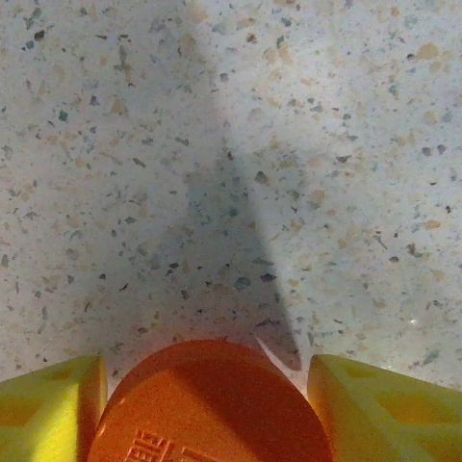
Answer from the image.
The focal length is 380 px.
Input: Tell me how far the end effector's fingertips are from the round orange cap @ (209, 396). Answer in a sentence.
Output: I'd put it at 1.8 centimeters.
